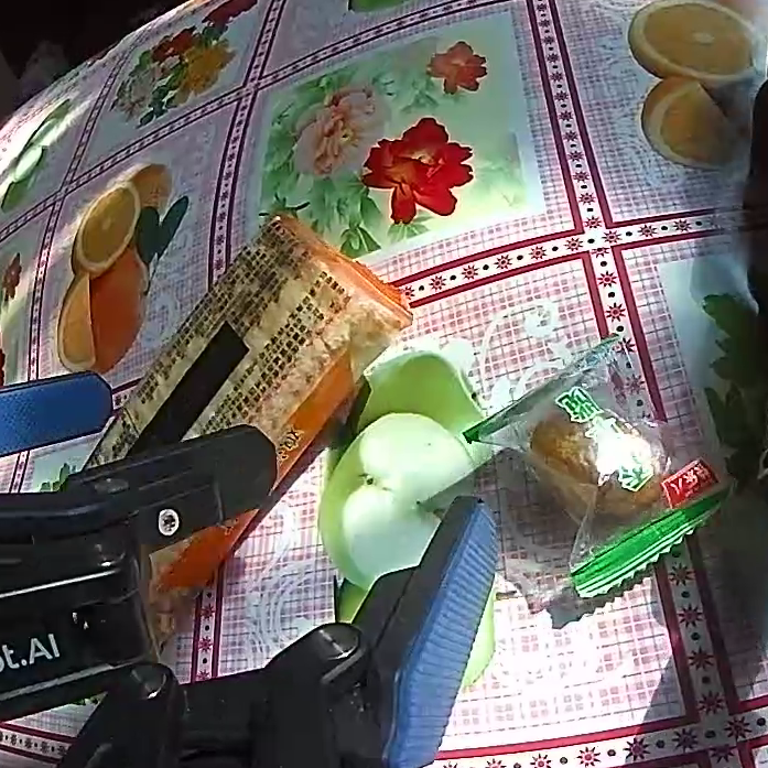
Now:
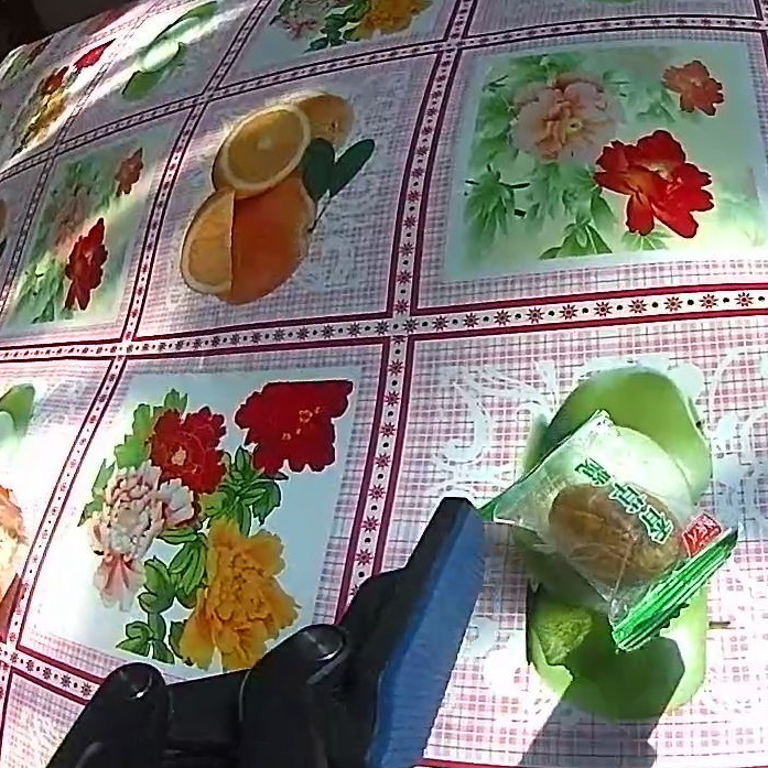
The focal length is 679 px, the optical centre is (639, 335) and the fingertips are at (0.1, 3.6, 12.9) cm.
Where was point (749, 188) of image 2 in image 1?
[510, 152]
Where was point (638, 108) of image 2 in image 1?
[403, 103]
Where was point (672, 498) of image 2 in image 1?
[456, 474]
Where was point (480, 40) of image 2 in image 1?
[273, 77]
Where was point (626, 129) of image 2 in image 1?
[392, 126]
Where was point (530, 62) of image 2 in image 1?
[311, 86]
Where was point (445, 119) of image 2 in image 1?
[242, 160]
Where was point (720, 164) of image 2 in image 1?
[481, 136]
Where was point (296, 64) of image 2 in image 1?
[129, 142]
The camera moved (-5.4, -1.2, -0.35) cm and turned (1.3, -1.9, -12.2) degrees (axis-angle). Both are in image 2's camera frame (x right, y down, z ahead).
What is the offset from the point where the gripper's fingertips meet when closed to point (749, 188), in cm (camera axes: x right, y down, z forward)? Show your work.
In image 1: (510, 152)
Lens distortion: small
Corrected for the turn = (510, 152) rotated by (-1.3, 1.9, 12.2) degrees = (573, 149)
Disparity in x = 573 - 749 = -176 px
Pixels from centre = 573 - 639 = -66 px
Depth = (focal length * move right - pixels from centre * move ahead) / disparity = (679 * (-5.4) - (-66) * (-0.35)) / (-176) = (-3666.6 - 23.1) / (-176) = -3689.7 / (-176) = 21.0 cm
Right of the camera ≈ 3.5 cm
Down from the camera ≈ -4.7 cm
From the fingertips = (right, down, depth) - fingertips = (3.5, -4.7, 21.0) - (0.1, 3.6, 12.9) = (3.4, -8.3, 8.1) cm
Between the fingers? no
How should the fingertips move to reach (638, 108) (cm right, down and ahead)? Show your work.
In image 1: (403, 103)
Lens distortion: too large to triangulate
Depth by eye ≈ 21.8 cm
Right of the camera ≈ 0.0 cm
Down from the camera ≈ -7.6 cm
From the fingertips = (right, down, depth) - fingertips = (0.0, -7.6, 21.8) - (0.1, 3.6, 12.9) = (-0.1, -11.2, 8.9) cm
Between the fingers? no
